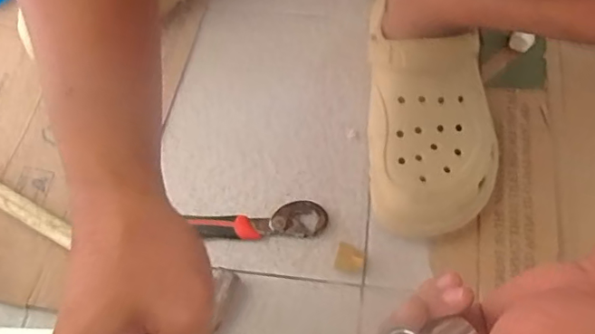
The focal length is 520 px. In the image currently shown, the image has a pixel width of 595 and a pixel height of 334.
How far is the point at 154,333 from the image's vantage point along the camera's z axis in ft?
0.74

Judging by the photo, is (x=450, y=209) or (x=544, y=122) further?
(x=544, y=122)

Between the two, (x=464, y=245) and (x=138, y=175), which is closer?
(x=138, y=175)

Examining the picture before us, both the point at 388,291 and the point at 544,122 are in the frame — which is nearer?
the point at 388,291

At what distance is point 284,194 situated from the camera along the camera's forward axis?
1.676 feet

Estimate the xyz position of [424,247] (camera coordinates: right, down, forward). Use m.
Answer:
(0.118, 0.076, 0.486)

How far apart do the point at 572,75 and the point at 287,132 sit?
297 mm

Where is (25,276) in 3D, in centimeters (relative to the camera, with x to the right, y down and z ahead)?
(-24.9, 10.0, 46.8)

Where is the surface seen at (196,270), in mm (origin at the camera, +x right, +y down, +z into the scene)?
(-46, 47, 236)

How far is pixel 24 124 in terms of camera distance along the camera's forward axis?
1.783ft

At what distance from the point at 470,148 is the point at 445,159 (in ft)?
0.09

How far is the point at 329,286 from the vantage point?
471 mm

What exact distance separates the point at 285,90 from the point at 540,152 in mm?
263

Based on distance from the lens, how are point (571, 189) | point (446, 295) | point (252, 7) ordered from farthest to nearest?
point (252, 7) > point (571, 189) > point (446, 295)

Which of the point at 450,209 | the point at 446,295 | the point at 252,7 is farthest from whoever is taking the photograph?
the point at 252,7

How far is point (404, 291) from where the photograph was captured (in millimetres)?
469

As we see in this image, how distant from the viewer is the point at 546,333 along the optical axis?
217 millimetres

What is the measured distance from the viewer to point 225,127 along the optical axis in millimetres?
553

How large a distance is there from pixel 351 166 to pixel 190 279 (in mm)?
310

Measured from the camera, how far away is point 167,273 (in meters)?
0.23

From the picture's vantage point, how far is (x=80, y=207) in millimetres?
240

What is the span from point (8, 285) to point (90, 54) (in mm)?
308

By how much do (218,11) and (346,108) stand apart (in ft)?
0.65
